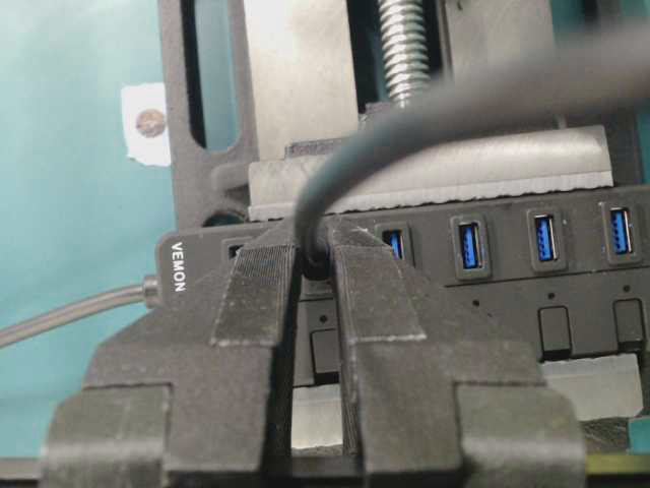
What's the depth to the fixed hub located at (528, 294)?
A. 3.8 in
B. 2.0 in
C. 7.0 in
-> C
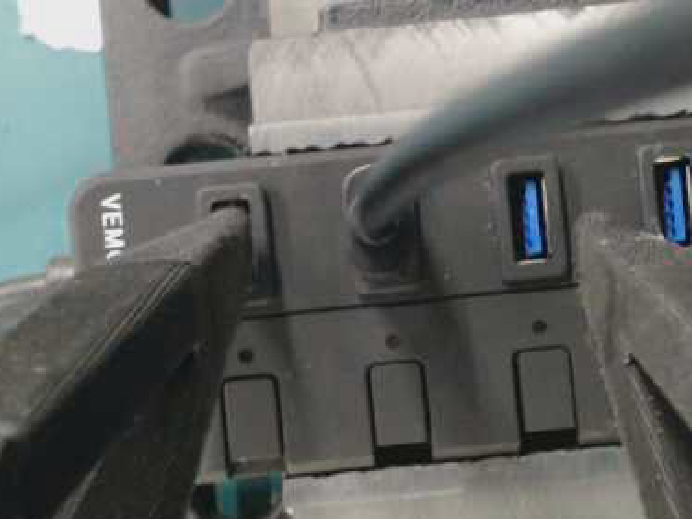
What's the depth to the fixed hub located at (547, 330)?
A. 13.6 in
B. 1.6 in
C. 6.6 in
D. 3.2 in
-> C
